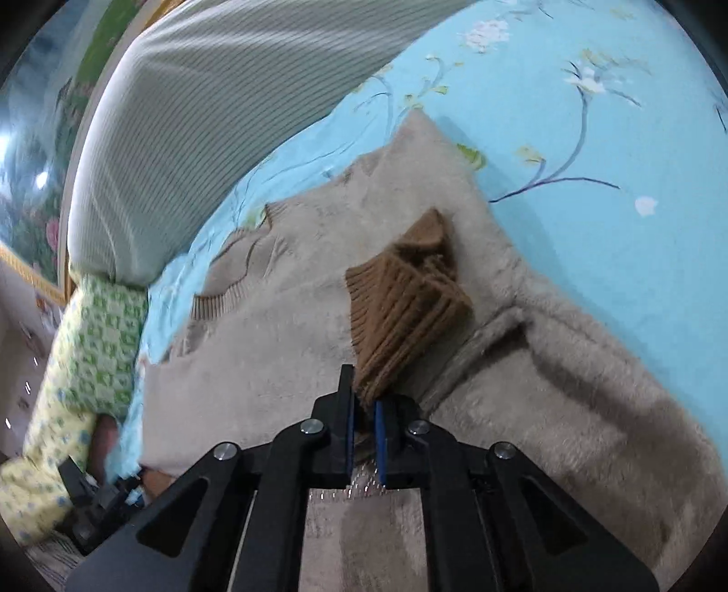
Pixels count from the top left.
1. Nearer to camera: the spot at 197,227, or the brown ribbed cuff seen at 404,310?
brown ribbed cuff seen at 404,310
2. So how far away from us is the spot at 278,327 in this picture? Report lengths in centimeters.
19.5
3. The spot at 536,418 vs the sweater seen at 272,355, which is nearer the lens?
spot at 536,418
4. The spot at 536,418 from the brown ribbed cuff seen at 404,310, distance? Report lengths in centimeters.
6.0
